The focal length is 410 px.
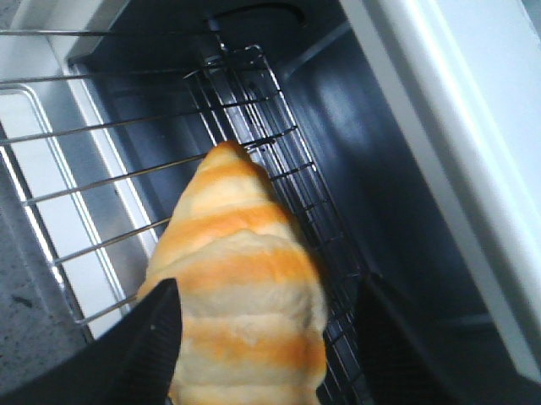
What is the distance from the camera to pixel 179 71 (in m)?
0.258

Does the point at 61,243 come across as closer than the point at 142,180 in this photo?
Yes

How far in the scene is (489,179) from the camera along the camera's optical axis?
10.0cm

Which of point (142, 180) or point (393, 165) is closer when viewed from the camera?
point (142, 180)

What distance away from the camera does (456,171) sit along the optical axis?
0.352 feet

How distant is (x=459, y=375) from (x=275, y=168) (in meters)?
0.236

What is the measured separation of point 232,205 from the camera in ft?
0.535

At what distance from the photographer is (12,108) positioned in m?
0.188

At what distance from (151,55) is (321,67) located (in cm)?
13.7

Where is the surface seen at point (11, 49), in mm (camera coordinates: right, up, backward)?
(-122, 67, -195)

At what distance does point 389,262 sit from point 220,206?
0.705ft

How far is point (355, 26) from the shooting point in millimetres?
115

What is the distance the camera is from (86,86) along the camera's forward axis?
210 millimetres

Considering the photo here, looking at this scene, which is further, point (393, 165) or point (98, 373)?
point (393, 165)

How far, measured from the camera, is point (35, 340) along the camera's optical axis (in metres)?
0.198

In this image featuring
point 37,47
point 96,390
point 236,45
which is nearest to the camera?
point 96,390

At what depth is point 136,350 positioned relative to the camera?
79mm

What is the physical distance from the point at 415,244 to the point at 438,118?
0.796ft

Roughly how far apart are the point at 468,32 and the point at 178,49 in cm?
16.4

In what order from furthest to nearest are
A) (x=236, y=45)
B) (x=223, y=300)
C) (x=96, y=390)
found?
(x=236, y=45)
(x=223, y=300)
(x=96, y=390)

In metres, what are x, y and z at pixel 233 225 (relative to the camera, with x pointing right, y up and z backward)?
(-0.015, -0.012, -0.155)

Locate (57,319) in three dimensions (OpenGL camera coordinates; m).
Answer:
(-0.108, -0.063, -0.208)

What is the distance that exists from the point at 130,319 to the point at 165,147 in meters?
0.164
